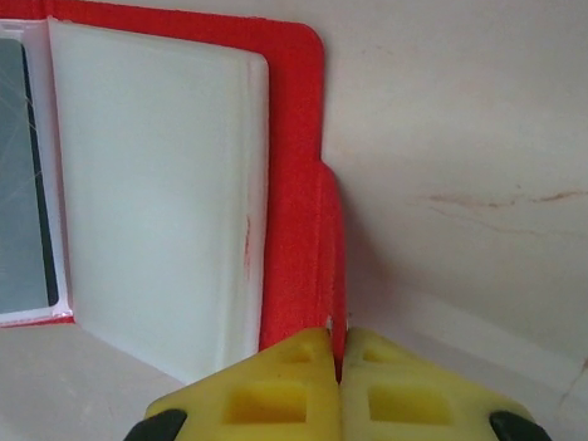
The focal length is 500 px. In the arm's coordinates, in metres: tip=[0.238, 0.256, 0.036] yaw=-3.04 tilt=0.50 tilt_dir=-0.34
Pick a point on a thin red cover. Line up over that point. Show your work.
Thin red cover: at (304, 255)
Where the gripper would land: (384, 300)
Error right in the picture ≈ -0.021 m
Error up in the picture ≈ 0.007 m
Picture right, in the arm's axes = (cos(yaw), sin(yaw)) = (cos(-3.04), sin(-3.04)) = (-0.995, -0.101)
Picture up, in the arm's axes = (-sin(yaw), cos(yaw)) = (0.101, -0.995)
Move = error right × picture right + error up × picture up = -0.021 × (-0.995, -0.101) + 0.007 × (0.101, -0.995) = (0.022, -0.005) m
New position = tip + move = (0.238, 0.256) + (0.022, -0.005) = (0.260, 0.251) m
Distance to move = √(0.022² + (-0.005)²) = 0.023 m
Already lined up (within 0.02 m)? 0.023 ≥ 0.02, so no
